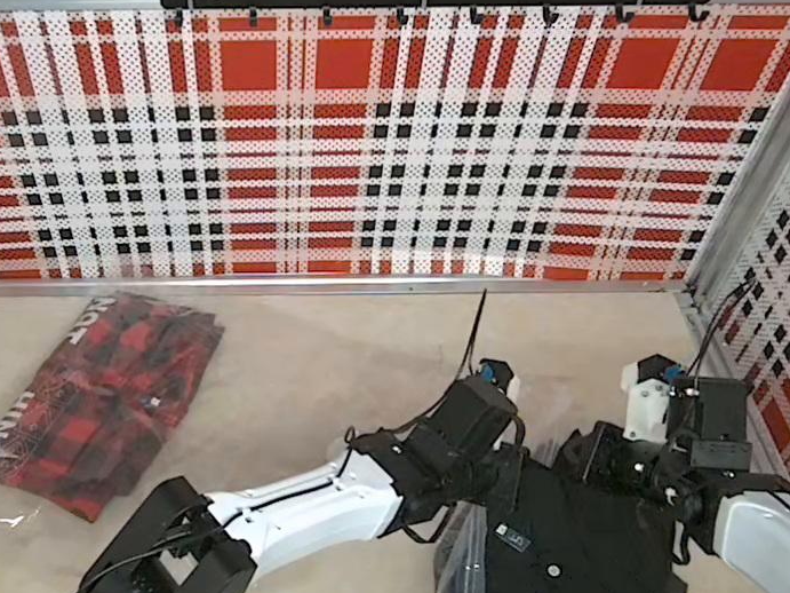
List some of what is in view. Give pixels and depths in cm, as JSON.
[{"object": "red black plaid shirt", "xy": [82, 426], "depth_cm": 103.9}]
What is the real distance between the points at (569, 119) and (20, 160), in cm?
72.5
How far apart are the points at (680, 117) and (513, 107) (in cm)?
21.5
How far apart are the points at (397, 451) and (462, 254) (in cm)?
62.5
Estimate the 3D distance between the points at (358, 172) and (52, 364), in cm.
49.0
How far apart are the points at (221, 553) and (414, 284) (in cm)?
83.8
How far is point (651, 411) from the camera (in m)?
0.84
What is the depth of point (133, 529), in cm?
58.7
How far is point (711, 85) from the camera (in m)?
1.03
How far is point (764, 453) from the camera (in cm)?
111.0
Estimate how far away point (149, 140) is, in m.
1.11
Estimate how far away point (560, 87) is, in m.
1.05
